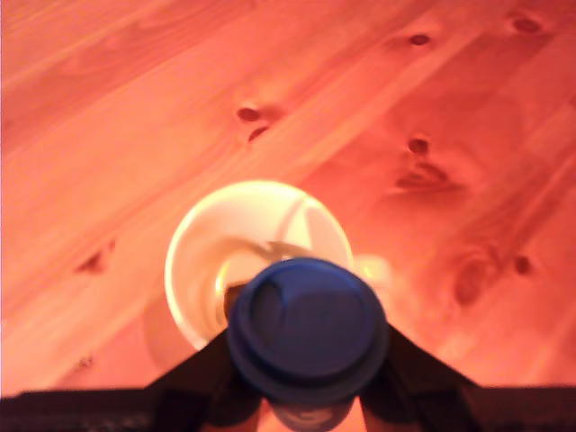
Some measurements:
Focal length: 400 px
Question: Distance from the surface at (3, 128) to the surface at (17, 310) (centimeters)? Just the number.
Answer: 12.7

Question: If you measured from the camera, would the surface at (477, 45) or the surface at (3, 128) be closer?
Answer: surface at (3, 128)

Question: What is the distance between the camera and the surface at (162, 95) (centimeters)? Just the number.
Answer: 29.8

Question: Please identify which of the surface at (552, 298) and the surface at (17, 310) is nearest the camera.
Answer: surface at (17, 310)

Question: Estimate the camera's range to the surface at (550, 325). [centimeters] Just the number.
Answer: 26.4

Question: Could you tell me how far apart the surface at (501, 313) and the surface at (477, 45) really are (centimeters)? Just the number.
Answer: 22.9

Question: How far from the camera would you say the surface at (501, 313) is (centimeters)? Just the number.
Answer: 26.4

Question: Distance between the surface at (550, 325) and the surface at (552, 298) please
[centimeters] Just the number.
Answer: 1.8

